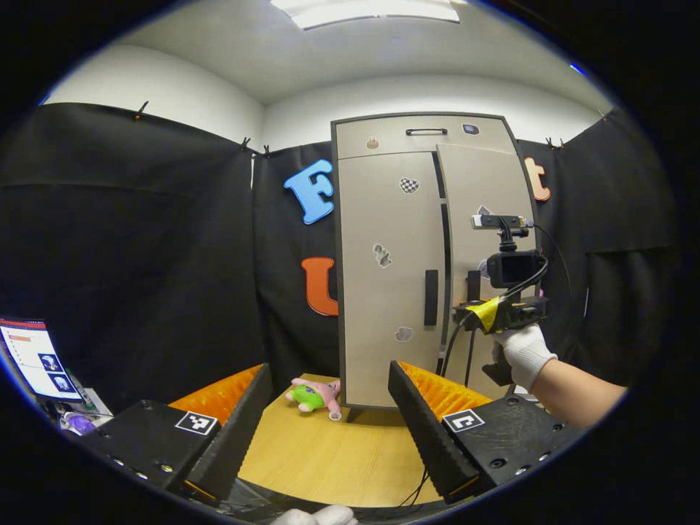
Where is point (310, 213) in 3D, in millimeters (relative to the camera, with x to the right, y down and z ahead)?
(-188, -269, 1083)

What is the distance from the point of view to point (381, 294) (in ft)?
1.817

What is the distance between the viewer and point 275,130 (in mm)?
1489

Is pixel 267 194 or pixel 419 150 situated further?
pixel 267 194

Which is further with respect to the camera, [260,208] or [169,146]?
[260,208]

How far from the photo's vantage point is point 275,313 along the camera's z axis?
110.5 centimetres

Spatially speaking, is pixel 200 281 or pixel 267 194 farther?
pixel 267 194

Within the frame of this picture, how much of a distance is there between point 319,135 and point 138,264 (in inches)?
55.31

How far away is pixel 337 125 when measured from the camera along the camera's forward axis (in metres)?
0.574

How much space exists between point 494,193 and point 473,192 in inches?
2.30

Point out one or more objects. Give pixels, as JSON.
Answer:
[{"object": "wooden tabletop", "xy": [336, 456]}, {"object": "lit laptop screen", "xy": [33, 358]}, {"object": "ceiling light panel", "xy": [372, 10]}]

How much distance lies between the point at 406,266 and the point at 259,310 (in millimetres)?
867

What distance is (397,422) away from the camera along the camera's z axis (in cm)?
63.1

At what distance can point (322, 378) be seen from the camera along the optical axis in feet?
3.352

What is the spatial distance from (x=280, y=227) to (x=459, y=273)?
879 mm

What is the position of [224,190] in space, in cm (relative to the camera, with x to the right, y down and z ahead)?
(-57.4, -38.4, 92.6)

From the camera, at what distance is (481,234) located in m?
0.492

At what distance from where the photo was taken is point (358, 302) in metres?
0.566
